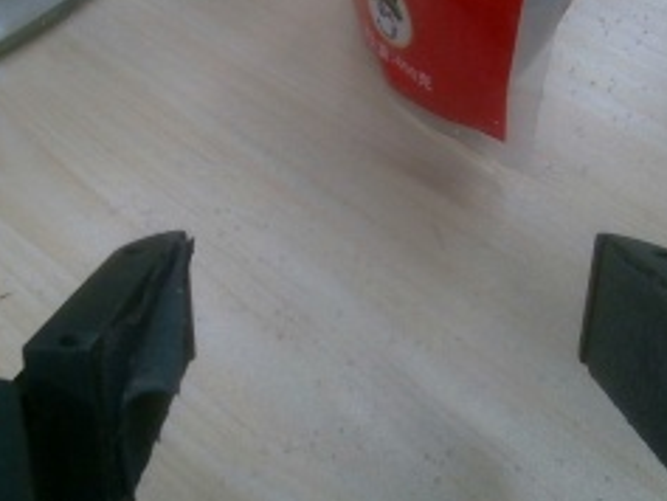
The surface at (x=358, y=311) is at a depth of 15 centimeters.
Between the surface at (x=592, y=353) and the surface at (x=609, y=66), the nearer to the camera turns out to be the surface at (x=592, y=353).
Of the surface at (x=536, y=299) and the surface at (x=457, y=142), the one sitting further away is the surface at (x=457, y=142).
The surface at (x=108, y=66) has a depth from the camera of 19 centimeters.
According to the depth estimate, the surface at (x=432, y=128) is 18 centimeters from the camera.
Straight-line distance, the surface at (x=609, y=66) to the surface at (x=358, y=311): 13 centimeters.
